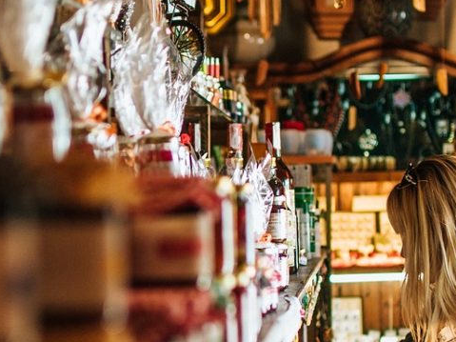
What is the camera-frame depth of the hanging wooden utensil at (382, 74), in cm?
685.9
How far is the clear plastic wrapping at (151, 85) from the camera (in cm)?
160.8
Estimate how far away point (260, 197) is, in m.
2.39
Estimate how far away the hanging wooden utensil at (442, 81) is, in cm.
665.2
